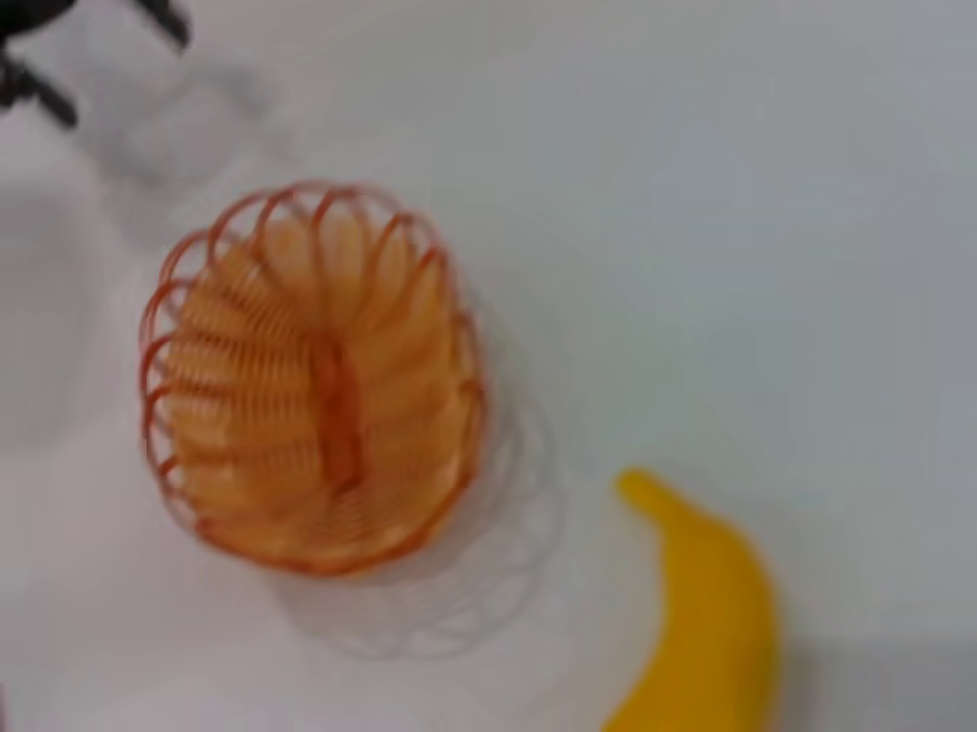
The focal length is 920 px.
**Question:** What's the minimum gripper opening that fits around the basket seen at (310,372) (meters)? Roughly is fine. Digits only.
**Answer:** 0.14

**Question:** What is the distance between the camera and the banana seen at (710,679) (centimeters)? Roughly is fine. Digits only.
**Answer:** 29

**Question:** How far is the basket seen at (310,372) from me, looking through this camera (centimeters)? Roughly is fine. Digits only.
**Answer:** 38

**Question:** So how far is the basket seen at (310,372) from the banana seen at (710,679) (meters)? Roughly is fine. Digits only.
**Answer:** 0.19

